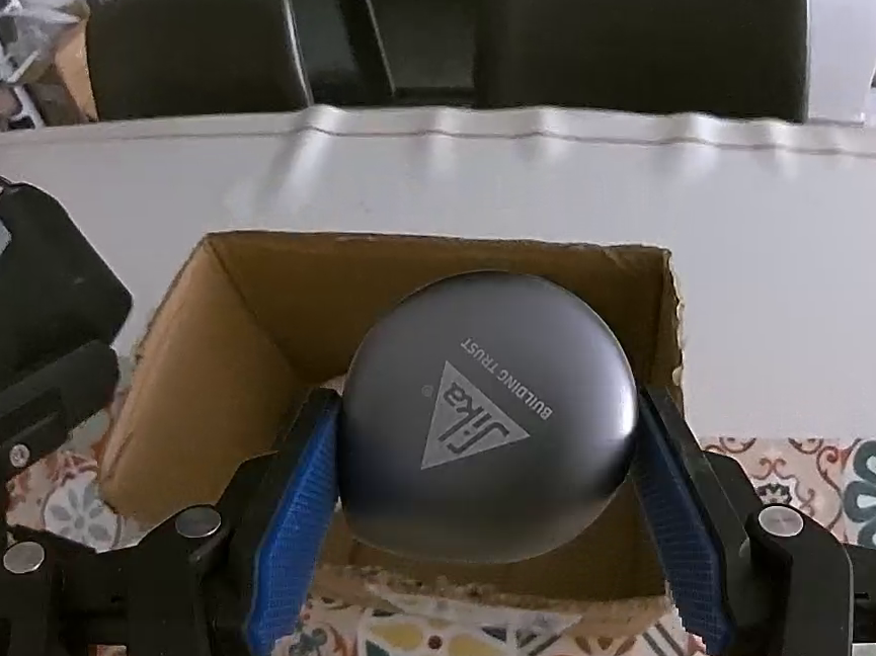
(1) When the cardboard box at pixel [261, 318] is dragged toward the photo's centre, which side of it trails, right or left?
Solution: left
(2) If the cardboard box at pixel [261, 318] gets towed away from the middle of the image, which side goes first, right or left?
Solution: left
